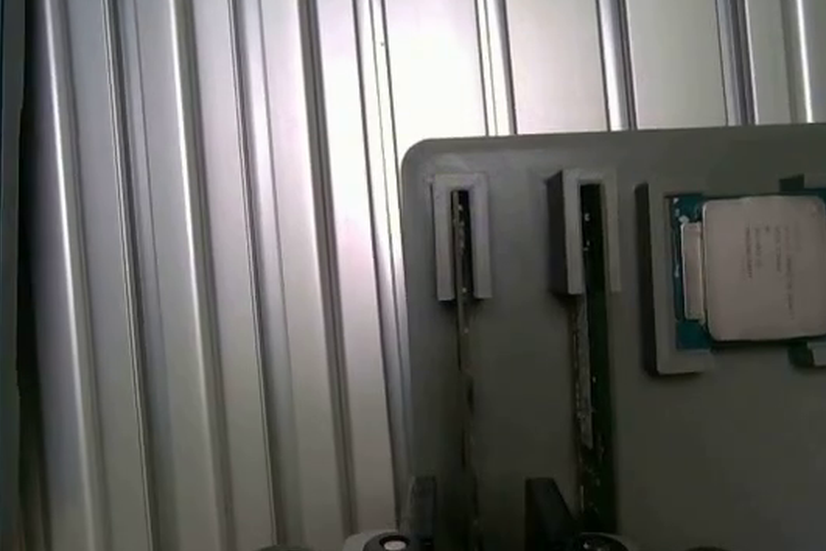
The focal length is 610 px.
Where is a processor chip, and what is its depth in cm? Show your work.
Location: (759, 265)
Edges: (771, 195), (771, 340)
Span in the image = 340 - 195 = 145 px
Physical span ≈ 4.3 cm
Depth = focal length * physical span / span in the image = 610 * 4.3 / 145 = 18.1 cm
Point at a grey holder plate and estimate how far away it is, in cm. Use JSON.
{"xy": [685, 461], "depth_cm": 19.1}
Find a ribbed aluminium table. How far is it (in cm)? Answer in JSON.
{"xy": [218, 274], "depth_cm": 19.9}
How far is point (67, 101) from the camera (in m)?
0.198
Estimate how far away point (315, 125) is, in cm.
20.0
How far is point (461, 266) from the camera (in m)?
0.167
